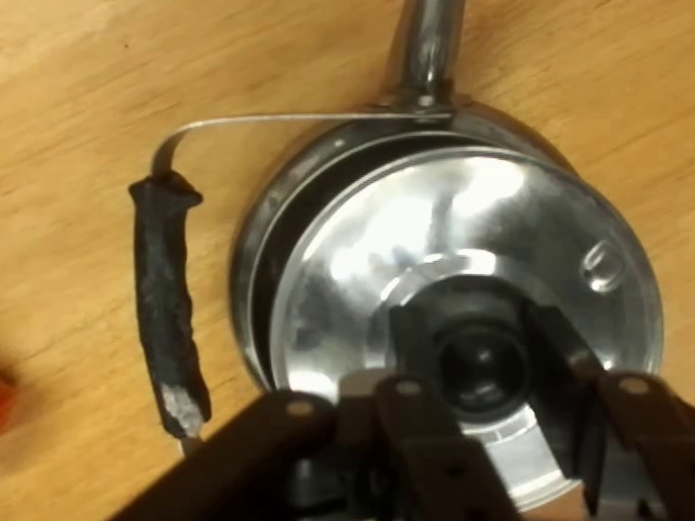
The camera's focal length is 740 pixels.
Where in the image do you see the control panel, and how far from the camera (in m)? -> Not in the image.
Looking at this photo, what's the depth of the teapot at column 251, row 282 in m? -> 0.190 m.
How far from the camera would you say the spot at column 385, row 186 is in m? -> 0.167 m.
